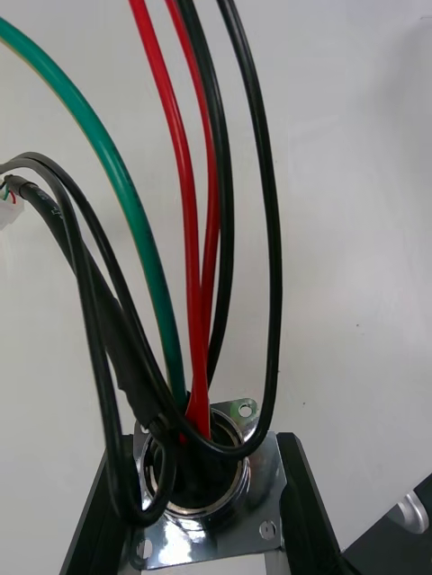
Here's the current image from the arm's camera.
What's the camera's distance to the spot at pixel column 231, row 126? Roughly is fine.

Roughly 28cm

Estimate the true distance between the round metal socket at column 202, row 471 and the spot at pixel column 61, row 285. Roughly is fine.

Roughly 19cm

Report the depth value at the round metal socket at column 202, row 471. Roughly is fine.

Roughly 9cm

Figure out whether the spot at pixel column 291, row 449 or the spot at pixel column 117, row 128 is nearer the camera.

The spot at pixel column 291, row 449

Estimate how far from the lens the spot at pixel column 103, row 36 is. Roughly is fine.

Roughly 24cm

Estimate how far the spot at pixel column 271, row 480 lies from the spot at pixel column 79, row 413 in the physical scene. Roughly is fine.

Roughly 20cm

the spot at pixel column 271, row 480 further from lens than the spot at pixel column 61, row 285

No

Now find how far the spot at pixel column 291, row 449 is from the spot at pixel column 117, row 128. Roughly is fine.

Roughly 23cm

